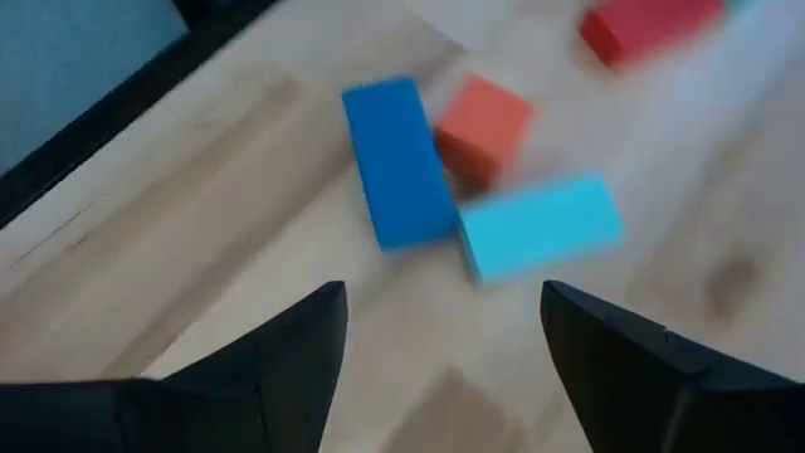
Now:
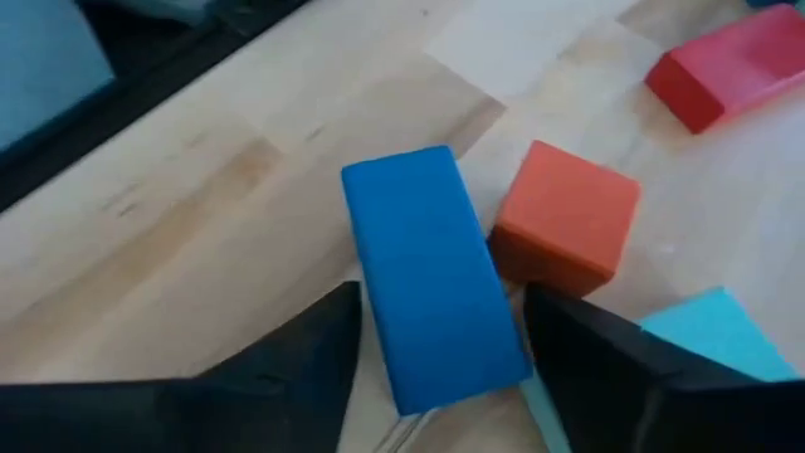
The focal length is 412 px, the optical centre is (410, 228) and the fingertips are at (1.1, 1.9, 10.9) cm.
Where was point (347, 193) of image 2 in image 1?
[345, 110]
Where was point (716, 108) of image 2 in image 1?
[620, 48]
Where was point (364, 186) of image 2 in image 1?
[357, 105]
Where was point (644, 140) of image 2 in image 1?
[572, 74]
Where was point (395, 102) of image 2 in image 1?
[386, 50]
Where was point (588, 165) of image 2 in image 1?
[501, 90]
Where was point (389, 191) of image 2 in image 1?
[372, 108]
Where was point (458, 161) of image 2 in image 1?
[422, 89]
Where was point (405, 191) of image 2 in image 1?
[383, 108]
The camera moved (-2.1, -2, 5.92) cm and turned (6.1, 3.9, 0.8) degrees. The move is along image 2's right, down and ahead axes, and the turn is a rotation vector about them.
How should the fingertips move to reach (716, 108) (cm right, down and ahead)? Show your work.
Match in image 1: (620, 48)
Lens distortion: small
Without the rotation = (620, 48) rotated by (-6.1, -3.9, -0.8) degrees = (576, 100)
Disparity in x = 576 − 716 = -140 px
Pixels from centre = 576 − 410 = 166 px
Depth = (focal length × move right − pixels from centre × move ahead) ÷ disparity = (412 × (-2.1) − 166 × 5.92) ÷ (-140) = (-865.2 − 982.72) ÷ (-140) = -1847.92 ÷ (-140) = 13.2 cm
Right of the camera = (x − centre x) × depth ÷ focal length = (716 − 410) × 13.2 ÷ 412 = 9.8 cm
Down from the camera = (y − centre y) × depth ÷ focal length = (108 − 228) × 13.2 ÷ 412 = -3.8 cm
From the fingertips = (right, down, depth) − fingertips = (9.8, -3.8, 13.2) − (1.1, 1.9, 10.9) = (8.7, -5.7, 2.3) cm
Would closing now pinch that exact spot? no
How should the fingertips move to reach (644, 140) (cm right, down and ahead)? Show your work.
Match in image 1: (572, 74)
Lens distortion: small
Without the rotation = (572, 74) rotated by (-6.1, -3.9, -0.8) degrees = (534, 123)
Disparity in x = 534 − 644 = -110 px
Pixels from centre = 534 − 410 = 124 px
Depth = (focal length × move right − pixels from centre × move ahead) ÷ disparity = (412 × (-2.1) − 124 × 5.92) ÷ (-110) = (-865.2 − 734.08) ÷ (-110) = -1599.28 ÷ (-110) = 14.5 cm
Right of the camera = (x − centre x) × depth ÷ focal length = (644 − 410) × 14.5 ÷ 412 = 8.2 cm
Down from the camera = (y − centre y) × depth ÷ focal length = (140 − 228) × 14.5 ÷ 412 = -3.1 cm
From the fingertips = (right, down, depth) − fingertips = (8.2, -3.1, 14.5) − (1.1, 1.9, 10.9) = (7.1, -5.0, 3.6) cm
Would closing now pinch that exact spot? no
